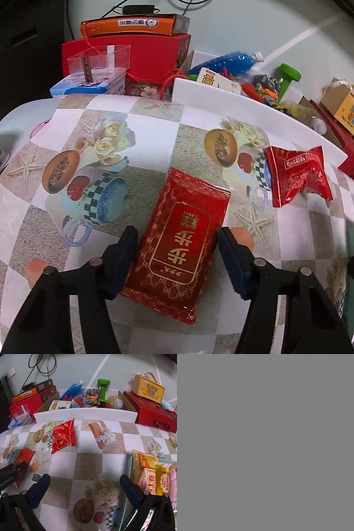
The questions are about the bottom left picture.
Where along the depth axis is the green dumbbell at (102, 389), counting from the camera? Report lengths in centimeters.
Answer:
42.6 centimeters.
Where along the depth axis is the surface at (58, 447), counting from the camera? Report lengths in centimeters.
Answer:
19.4 centimeters.
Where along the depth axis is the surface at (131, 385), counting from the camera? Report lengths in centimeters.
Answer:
40.1 centimeters.
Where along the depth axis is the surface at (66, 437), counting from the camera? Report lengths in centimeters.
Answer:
17.3 centimeters.
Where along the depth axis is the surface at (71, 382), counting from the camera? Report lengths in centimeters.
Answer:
44.3 centimeters.
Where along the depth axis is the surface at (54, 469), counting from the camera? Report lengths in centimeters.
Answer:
17.3 centimeters.
